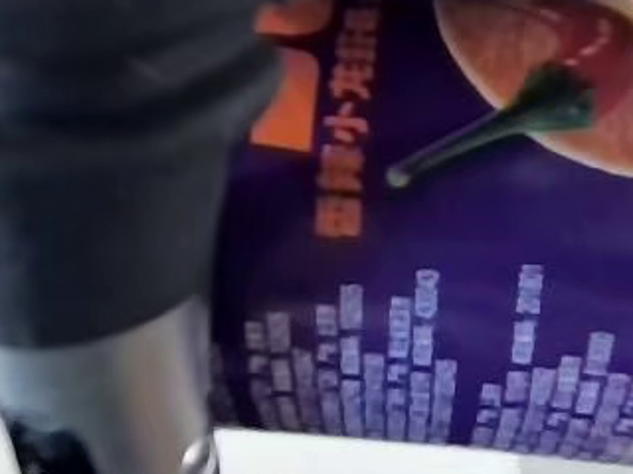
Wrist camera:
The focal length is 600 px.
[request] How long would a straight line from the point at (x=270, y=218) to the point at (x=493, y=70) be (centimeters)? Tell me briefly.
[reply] ~3.7 cm
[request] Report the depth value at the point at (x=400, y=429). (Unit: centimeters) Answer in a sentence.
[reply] The point at (x=400, y=429) sits about 8.9 cm away.
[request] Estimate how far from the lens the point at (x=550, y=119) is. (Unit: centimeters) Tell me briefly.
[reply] Roughly 7.8 cm from the viewpoint.
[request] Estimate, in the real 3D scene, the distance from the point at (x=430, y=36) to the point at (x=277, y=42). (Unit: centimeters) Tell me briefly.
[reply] Estimated: 2.2 cm.
